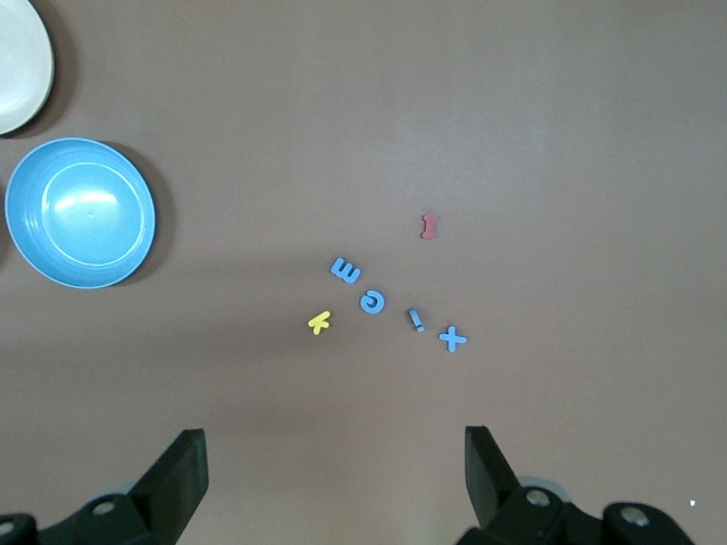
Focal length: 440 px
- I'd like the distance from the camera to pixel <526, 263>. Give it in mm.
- Roughly 601 mm.
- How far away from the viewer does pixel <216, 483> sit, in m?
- About 0.663 m.
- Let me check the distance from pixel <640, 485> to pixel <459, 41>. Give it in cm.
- Looks like 68.5 cm.
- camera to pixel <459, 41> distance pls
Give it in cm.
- 55.7 cm from the camera.
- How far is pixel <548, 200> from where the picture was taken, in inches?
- Estimated at 23.1 in.
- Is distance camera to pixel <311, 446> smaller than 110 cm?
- yes
